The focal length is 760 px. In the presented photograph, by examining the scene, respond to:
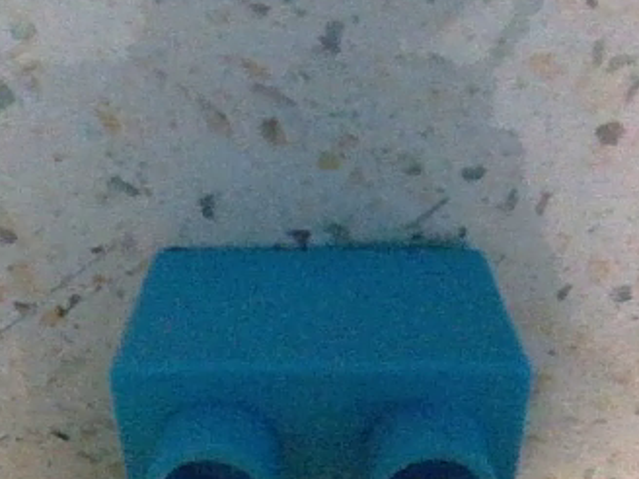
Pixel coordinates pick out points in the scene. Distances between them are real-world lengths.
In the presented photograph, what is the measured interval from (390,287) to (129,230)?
0.03 metres

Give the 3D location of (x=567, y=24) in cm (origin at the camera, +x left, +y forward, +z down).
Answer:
(-2.1, 6.5, -1.8)

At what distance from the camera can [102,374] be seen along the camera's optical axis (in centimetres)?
7.8

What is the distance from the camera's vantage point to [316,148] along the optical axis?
0.07 meters

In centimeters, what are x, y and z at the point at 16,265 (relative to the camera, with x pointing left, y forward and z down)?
(2.9, 7.2, 0.3)

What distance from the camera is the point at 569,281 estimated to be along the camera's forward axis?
0.248 ft

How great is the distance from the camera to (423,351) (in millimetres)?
59

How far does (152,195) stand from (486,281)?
0.102 ft

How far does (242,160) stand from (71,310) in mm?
23

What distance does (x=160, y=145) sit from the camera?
6.7cm

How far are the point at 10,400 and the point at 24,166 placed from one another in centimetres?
2.7

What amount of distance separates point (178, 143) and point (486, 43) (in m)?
0.03

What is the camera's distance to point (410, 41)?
6.5cm

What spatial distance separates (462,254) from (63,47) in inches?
1.55

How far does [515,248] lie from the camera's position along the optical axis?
0.242 ft

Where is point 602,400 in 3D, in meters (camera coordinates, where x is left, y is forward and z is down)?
(-0.031, 0.083, 0.018)

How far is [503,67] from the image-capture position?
66mm

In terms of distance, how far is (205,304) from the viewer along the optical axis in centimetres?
6.4
